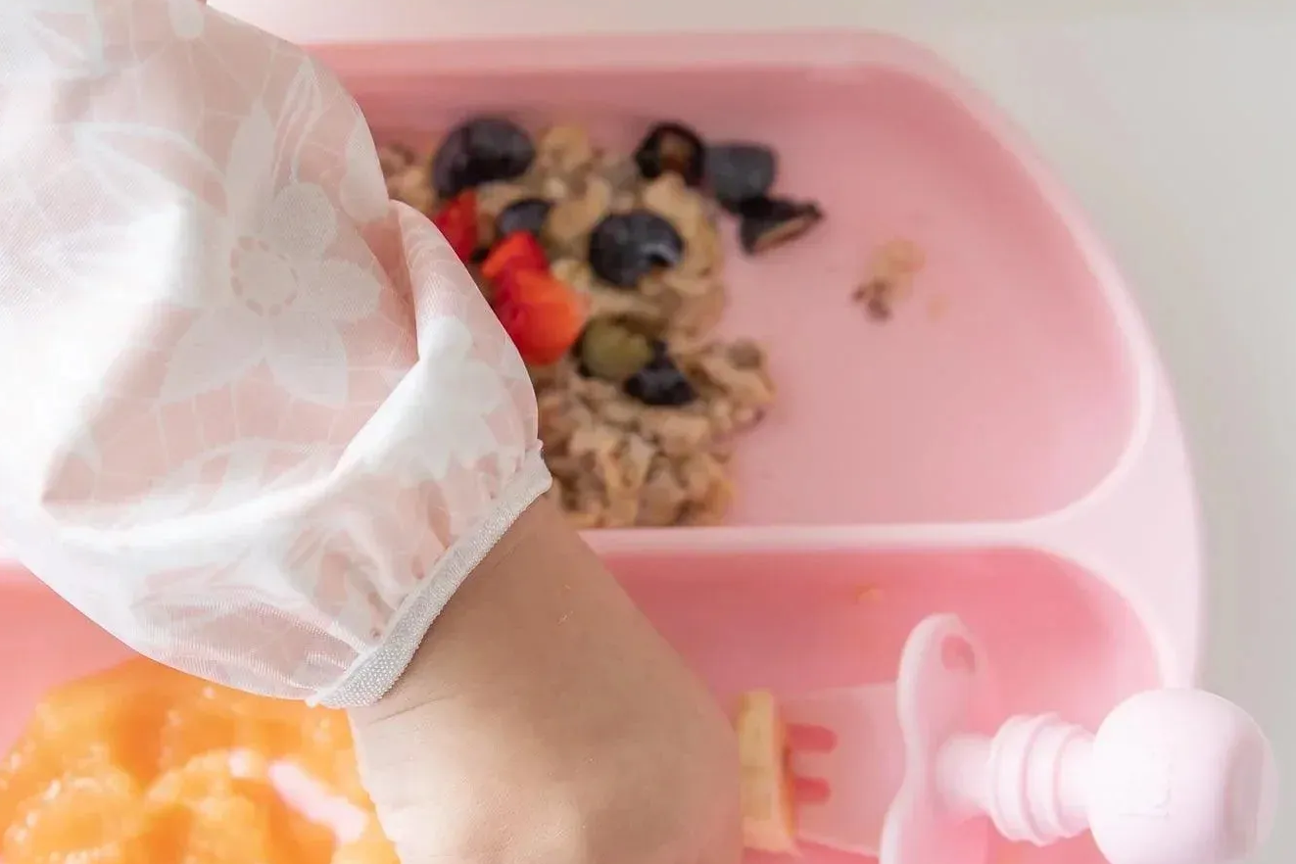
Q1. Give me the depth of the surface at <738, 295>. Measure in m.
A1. Roughly 0.465 meters.

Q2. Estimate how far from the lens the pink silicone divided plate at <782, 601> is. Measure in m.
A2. 0.443 meters from the camera.

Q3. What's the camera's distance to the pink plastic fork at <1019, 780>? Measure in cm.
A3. About 39.9 centimeters from the camera.

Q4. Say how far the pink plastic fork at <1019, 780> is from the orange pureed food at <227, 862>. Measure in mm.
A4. It's about 114 millimeters.

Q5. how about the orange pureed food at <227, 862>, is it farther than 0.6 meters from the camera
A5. No

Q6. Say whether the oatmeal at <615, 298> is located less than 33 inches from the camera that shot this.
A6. Yes

